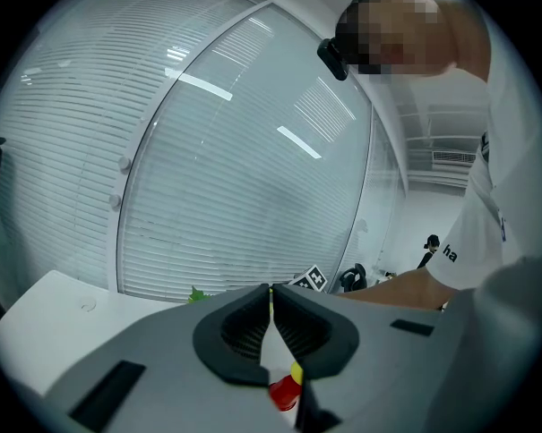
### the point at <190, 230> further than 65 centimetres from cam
No

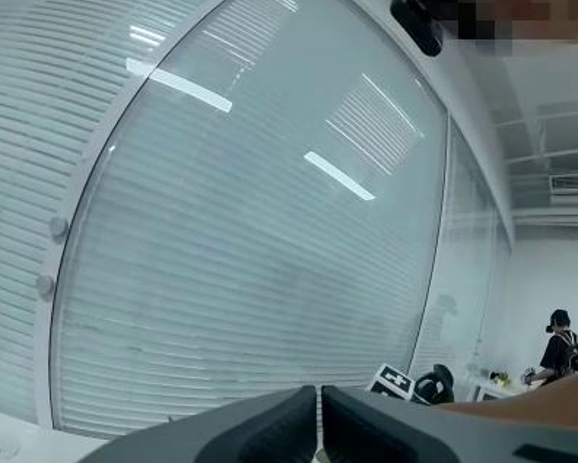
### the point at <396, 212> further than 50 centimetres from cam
Yes

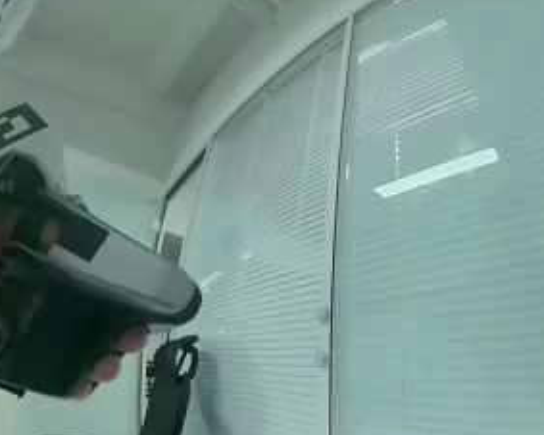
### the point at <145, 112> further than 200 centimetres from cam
Yes

